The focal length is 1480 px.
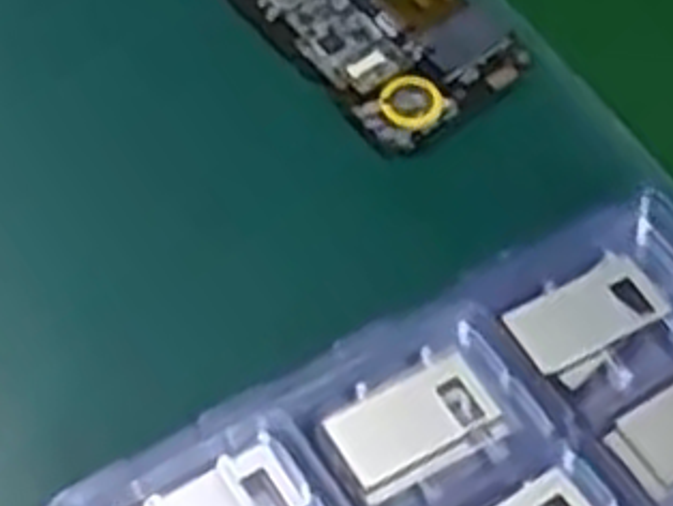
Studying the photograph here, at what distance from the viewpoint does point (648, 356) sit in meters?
0.414

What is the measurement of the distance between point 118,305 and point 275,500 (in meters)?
0.092

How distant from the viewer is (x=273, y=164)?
49.0cm

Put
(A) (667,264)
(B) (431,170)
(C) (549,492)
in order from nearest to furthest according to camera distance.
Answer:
1. (C) (549,492)
2. (A) (667,264)
3. (B) (431,170)

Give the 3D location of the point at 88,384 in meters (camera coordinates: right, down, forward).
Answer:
(-0.073, 0.039, 0.441)

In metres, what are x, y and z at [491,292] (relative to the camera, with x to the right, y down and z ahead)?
(0.044, 0.011, 0.422)

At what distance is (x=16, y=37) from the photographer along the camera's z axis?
51.8 centimetres

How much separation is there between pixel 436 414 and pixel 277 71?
157mm

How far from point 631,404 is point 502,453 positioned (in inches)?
1.55

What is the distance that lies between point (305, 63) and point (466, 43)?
2.21 inches

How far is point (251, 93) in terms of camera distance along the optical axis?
1.656ft

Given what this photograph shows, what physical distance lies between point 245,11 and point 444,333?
0.169 metres

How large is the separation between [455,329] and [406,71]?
0.400 feet

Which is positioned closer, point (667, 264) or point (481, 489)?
point (481, 489)

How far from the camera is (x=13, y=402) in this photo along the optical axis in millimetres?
435

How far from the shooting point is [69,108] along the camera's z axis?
1.636ft

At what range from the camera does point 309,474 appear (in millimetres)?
395

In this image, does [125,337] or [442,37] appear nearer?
[125,337]

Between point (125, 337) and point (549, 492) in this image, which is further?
point (125, 337)

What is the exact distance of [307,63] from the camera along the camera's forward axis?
1.671ft

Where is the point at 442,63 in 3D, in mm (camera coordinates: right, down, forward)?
(37, -65, 505)

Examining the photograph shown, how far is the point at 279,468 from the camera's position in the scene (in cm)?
39.5

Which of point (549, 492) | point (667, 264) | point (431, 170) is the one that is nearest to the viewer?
point (549, 492)
